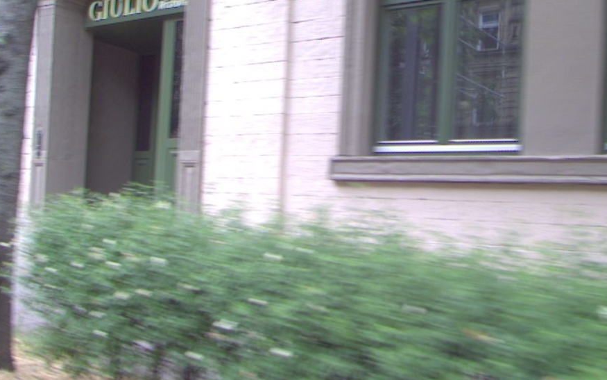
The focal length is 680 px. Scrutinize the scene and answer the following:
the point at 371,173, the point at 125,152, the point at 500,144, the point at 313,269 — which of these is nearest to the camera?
the point at 313,269

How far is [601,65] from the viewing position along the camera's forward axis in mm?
4807

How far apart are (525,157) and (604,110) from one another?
2.07 feet

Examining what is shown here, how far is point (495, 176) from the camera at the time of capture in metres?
5.00

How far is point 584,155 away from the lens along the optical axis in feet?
15.4

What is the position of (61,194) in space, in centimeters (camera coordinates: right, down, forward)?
(-282, 5, 823)

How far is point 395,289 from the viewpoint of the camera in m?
2.08

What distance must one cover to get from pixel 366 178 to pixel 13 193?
8.95 ft

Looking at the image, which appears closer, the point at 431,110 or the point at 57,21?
the point at 431,110

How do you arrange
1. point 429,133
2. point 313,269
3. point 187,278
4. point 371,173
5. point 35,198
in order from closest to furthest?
point 313,269
point 187,278
point 371,173
point 429,133
point 35,198

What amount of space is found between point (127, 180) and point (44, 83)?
1683 millimetres

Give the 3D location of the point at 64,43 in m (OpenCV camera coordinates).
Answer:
(-2.76, -1.64, 8.24)

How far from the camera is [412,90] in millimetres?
6128

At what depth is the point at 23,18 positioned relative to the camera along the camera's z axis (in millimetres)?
3955

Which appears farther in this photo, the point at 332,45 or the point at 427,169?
the point at 332,45

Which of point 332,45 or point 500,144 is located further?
point 332,45

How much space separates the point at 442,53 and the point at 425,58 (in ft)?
1.82

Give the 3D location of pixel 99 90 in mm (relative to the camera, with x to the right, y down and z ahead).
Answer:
(-2561, -1205, 8906)

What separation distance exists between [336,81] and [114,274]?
3.59 metres

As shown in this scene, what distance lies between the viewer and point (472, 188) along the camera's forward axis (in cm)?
515

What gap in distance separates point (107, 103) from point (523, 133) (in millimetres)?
5842

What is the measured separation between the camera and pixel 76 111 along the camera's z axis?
27.5ft

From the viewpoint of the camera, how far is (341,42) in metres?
5.97
